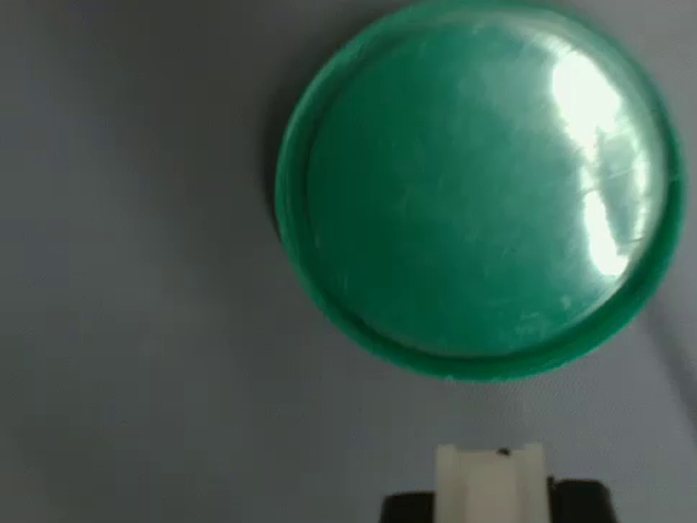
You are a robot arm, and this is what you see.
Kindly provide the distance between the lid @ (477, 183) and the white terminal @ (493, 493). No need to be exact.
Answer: 9 centimeters
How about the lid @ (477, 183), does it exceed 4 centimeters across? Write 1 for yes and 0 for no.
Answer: 1
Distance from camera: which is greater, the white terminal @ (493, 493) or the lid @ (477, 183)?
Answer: the lid
